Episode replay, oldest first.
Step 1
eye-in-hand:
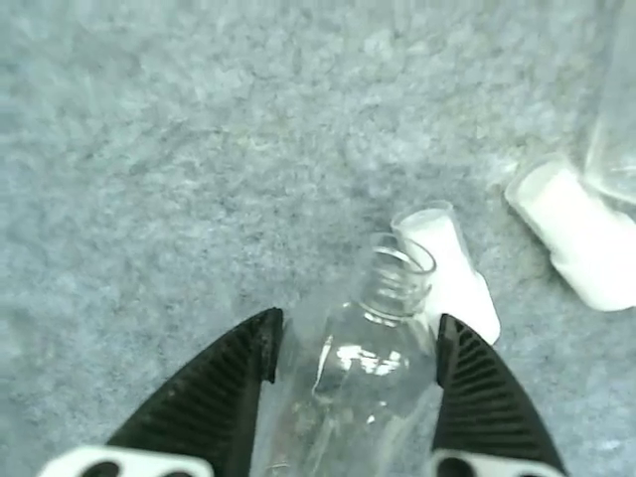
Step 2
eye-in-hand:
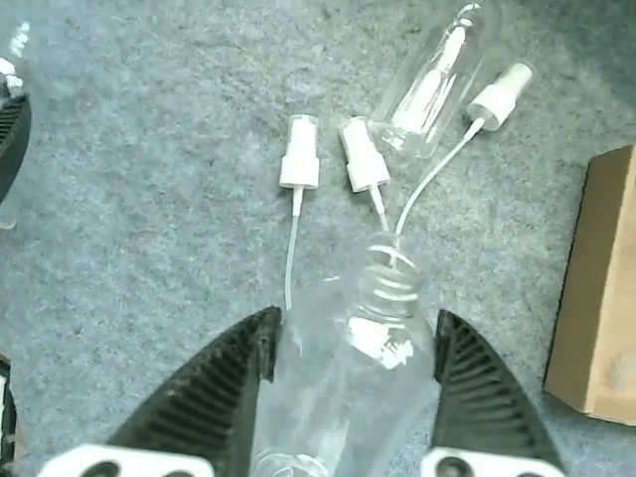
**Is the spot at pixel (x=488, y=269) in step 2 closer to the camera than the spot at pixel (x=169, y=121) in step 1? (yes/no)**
No

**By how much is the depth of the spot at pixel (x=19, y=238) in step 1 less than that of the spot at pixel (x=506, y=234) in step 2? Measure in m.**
0.149m

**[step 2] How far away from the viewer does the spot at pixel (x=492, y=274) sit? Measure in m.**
0.283m

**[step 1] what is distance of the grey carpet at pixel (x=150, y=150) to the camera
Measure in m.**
0.123m

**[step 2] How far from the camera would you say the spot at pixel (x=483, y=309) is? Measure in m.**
0.282m

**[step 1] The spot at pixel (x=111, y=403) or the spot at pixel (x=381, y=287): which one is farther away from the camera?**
The spot at pixel (x=111, y=403)

